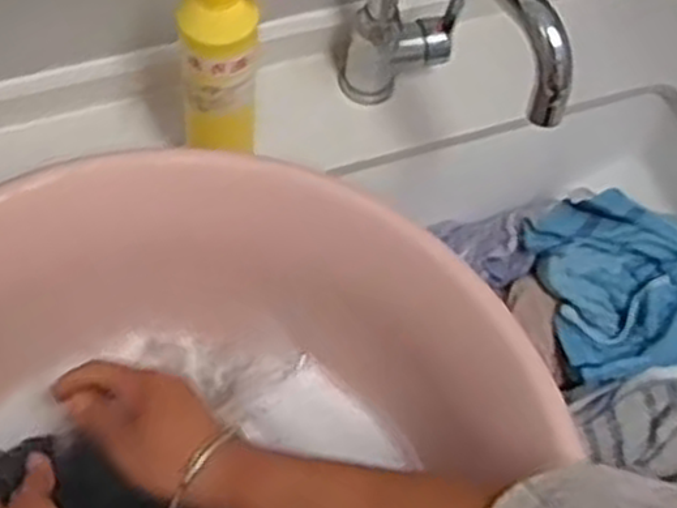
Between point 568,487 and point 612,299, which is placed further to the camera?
point 612,299

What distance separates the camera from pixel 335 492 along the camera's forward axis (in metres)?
0.481

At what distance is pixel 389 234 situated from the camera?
0.557 meters

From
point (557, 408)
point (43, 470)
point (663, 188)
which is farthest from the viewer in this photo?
point (663, 188)

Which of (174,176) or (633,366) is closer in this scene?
(174,176)

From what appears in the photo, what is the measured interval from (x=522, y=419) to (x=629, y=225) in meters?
0.350

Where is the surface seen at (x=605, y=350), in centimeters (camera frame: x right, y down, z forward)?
(22.2, 8.0, 81.9)

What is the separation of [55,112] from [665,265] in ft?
1.749

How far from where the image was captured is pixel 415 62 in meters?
0.799

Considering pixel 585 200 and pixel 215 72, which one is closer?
pixel 215 72

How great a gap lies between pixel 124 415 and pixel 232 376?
0.131m

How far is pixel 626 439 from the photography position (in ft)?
2.545

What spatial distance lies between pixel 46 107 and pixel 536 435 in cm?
48.9

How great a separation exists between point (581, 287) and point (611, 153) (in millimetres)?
147

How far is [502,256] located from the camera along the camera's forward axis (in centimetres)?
85.1

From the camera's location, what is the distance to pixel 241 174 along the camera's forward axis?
1.868ft

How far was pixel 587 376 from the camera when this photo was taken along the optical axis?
2.633 ft

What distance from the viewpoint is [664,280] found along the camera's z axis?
820 millimetres

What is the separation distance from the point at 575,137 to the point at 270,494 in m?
0.536

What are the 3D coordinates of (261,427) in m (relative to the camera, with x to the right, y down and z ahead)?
(-0.052, 0.115, 0.641)

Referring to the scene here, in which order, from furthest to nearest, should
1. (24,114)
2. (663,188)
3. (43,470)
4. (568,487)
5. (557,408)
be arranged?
1. (663,188)
2. (24,114)
3. (43,470)
4. (557,408)
5. (568,487)

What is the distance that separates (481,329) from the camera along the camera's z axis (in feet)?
1.781

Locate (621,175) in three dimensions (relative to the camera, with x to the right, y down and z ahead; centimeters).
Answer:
(26.1, -7.3, 90.4)
